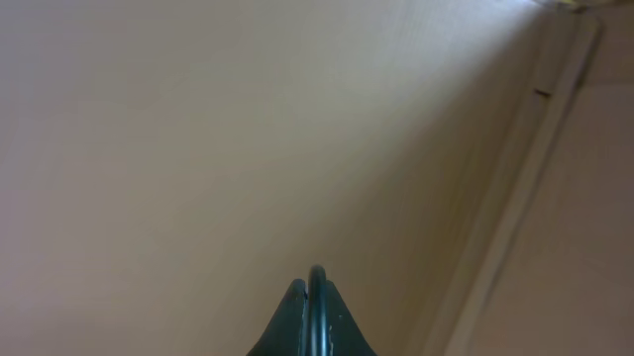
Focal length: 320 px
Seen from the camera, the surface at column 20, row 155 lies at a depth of 28.4 cm.
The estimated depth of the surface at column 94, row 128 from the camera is 29.3 cm.
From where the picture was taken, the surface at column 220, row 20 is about 29.8 cm away.
